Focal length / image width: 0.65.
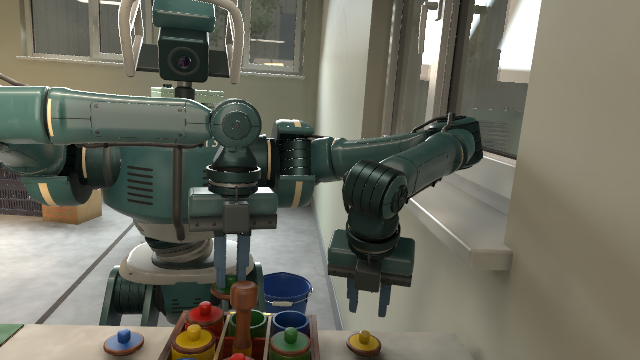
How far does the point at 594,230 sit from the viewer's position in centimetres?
43.1

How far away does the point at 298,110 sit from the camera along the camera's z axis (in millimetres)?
4762

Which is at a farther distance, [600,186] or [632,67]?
[600,186]

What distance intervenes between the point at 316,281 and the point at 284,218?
1.410m

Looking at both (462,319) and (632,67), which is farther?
(462,319)

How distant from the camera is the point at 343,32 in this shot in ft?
8.582

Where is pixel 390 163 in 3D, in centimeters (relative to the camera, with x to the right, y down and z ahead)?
(8.9, -2.1, 53.3)

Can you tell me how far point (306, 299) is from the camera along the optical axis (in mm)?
2011

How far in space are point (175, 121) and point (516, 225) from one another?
1.517 feet

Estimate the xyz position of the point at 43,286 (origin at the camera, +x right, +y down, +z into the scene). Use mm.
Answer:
(-1587, 611, 2430)

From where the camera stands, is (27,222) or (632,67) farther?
(27,222)

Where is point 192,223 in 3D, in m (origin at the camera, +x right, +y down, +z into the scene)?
(-0.158, 0.054, 0.524)

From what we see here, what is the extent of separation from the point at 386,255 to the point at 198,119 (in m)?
0.283

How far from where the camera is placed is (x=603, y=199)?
1.381 feet

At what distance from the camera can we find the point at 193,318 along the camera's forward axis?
0.583 meters

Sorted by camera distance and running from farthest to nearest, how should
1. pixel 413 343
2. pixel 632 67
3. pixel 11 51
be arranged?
pixel 11 51
pixel 413 343
pixel 632 67

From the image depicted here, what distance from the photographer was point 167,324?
212.6 cm

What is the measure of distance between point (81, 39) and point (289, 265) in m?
5.184

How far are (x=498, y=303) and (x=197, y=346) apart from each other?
42.0 cm

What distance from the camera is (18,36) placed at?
440.5 centimetres

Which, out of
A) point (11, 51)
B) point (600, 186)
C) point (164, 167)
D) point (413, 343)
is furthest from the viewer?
point (11, 51)

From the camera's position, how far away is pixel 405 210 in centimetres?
110.0

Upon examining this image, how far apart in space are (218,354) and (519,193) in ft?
1.469
